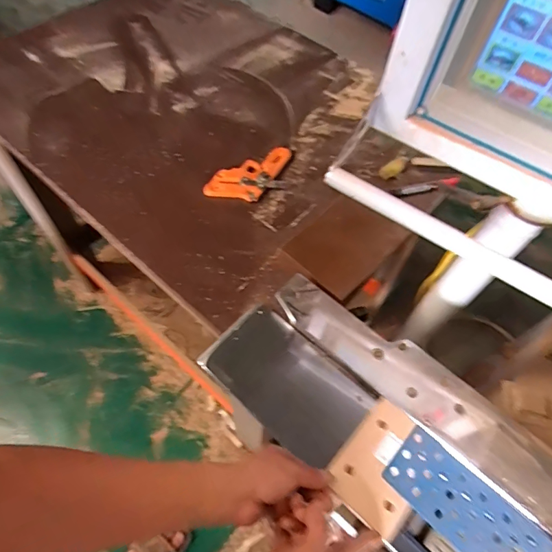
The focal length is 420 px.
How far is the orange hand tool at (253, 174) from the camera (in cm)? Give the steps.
Opposite edges: (203, 193), (292, 157)
Real size across the line of sight ≈ 18.5 cm
Apparent size = √((292 − 203)² + (193 − 157)²) = 96 px
Depth = focal length × real size / apparent size = 420 × 18.5 / 96 = 80.9 cm
